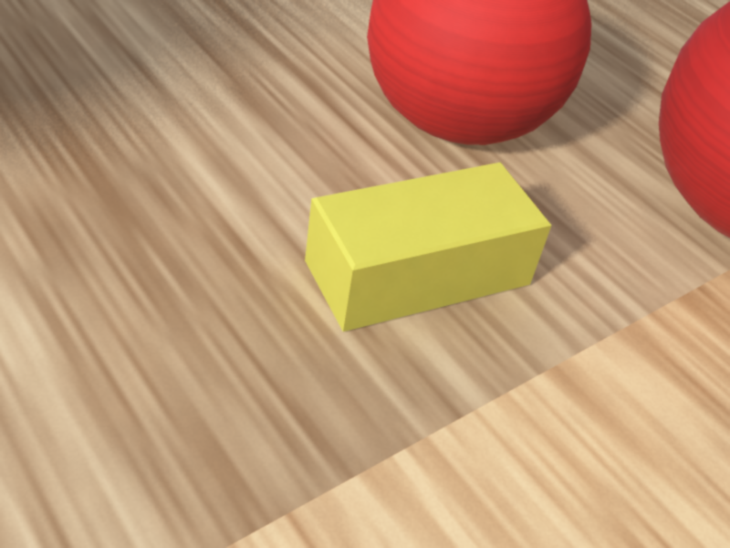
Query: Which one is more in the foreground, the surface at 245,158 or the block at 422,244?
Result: block at 422,244
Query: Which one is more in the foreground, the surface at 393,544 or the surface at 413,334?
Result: surface at 393,544
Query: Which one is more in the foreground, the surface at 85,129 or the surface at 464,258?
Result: surface at 464,258
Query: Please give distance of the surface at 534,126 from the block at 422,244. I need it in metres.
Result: 0.073
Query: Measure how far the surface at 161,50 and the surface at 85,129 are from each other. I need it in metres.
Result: 0.049
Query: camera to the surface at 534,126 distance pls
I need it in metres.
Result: 0.265
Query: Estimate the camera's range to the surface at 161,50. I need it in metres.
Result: 0.299
